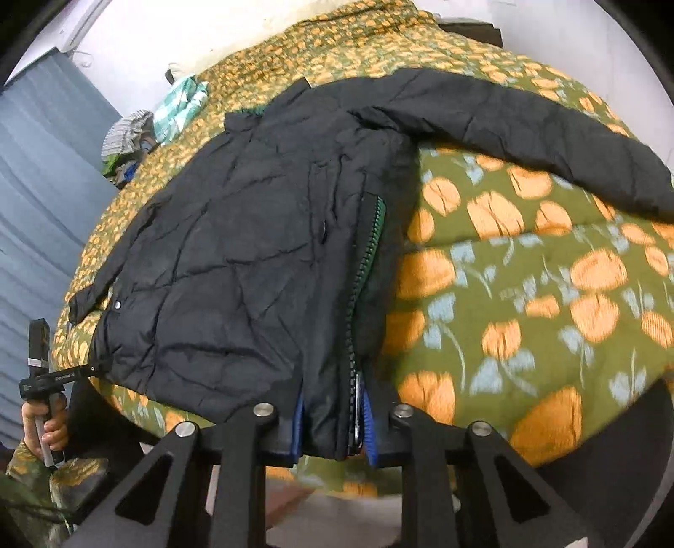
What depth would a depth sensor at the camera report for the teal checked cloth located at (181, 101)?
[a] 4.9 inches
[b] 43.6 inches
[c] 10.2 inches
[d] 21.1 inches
b
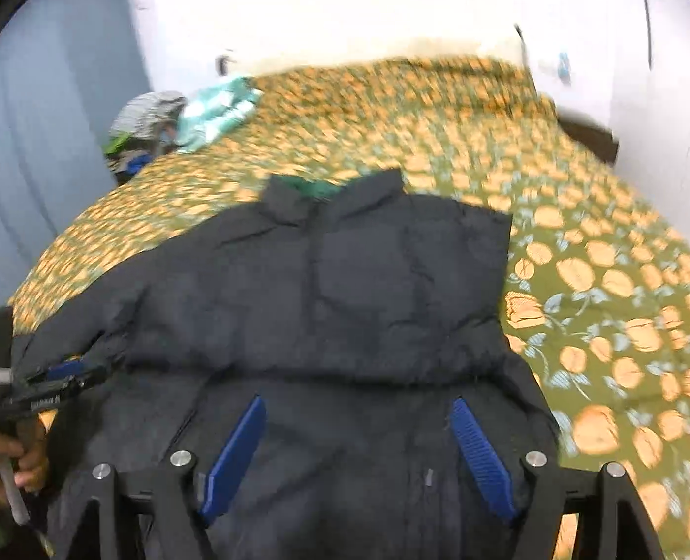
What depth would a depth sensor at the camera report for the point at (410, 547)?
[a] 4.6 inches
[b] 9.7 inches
a
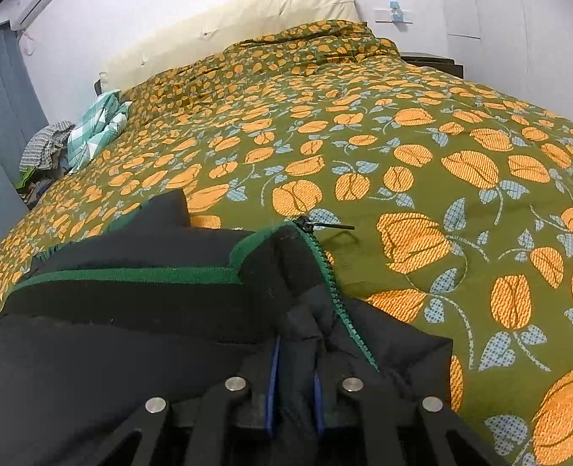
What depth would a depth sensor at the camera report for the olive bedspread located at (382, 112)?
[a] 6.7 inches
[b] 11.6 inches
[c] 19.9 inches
b
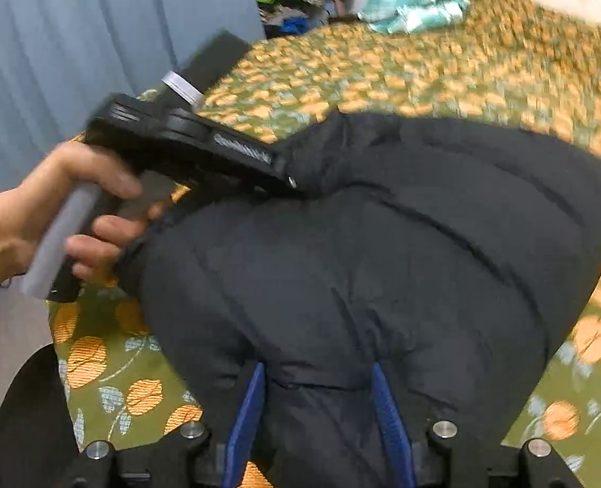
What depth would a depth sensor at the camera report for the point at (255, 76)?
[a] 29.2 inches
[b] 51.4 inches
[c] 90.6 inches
a
